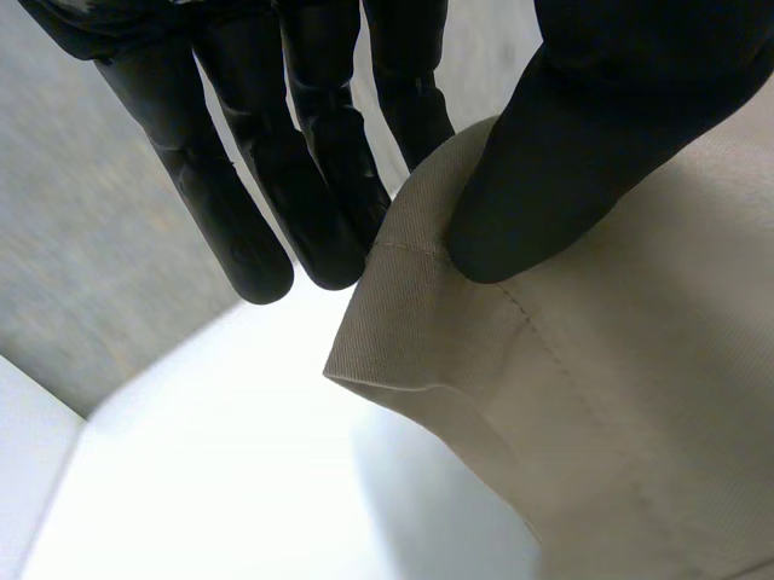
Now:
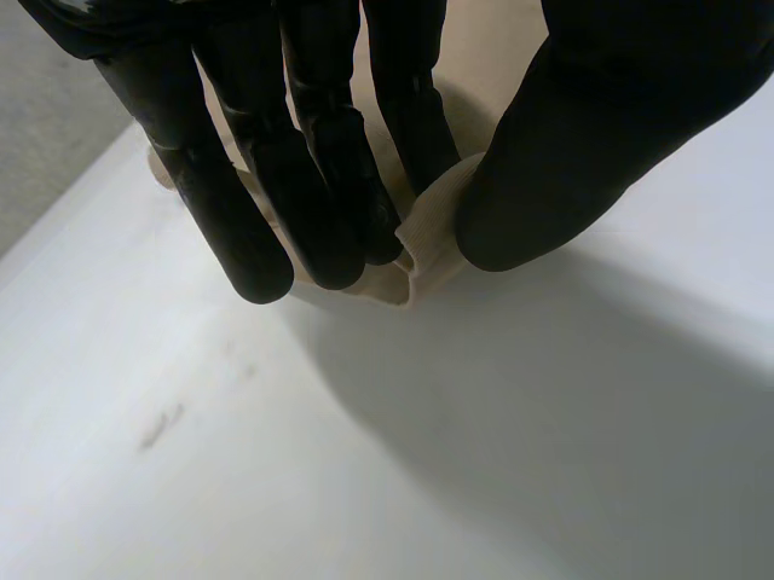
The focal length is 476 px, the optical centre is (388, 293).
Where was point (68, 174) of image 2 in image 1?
[228, 300]
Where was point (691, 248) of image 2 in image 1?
out of view
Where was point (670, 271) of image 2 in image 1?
out of view
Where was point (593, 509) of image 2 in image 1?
out of view
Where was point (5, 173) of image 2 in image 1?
[178, 293]
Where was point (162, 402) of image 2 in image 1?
out of view
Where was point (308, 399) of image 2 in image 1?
out of view
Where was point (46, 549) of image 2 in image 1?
out of view
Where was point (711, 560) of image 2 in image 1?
out of view
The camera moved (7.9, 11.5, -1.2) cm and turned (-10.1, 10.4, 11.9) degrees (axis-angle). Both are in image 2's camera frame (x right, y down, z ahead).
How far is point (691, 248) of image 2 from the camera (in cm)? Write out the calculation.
Match in image 1: out of view, so can't triangulate
Depth ≈ 13.0 cm
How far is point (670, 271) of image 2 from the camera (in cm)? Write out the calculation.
Match in image 1: out of view, so can't triangulate
Depth ≈ 12.9 cm
